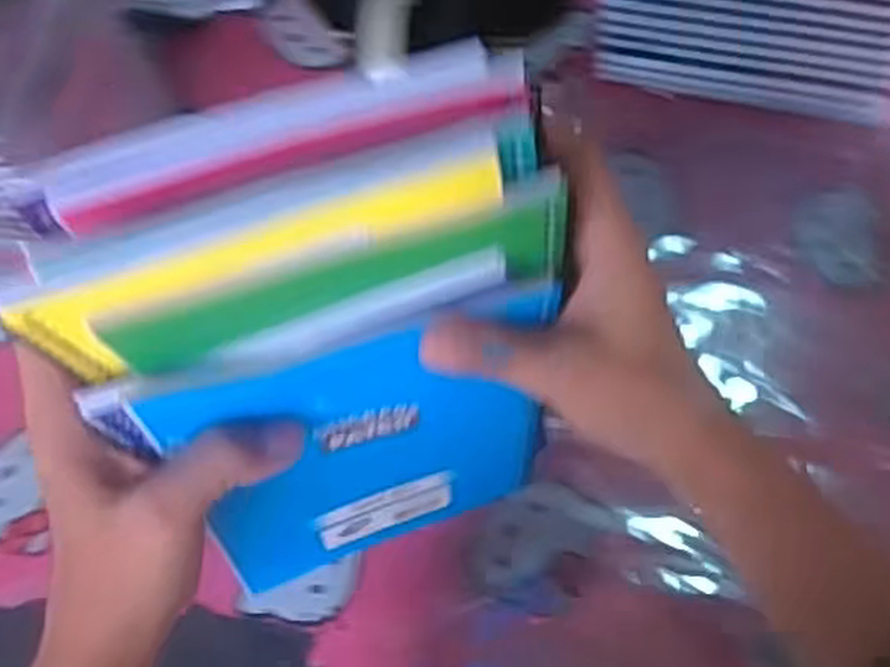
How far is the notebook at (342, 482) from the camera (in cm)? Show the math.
Opposite edges: (82, 419), (562, 300)
Actual size ≈ 20.6 cm
Size in the image = √((562 - 82)² + (419 - 300)²) = 495 px
Focal length ≈ 980 px
Depth = focal length · actual size / size in the image = 980 · 20.6 / 495 = 40.8 cm
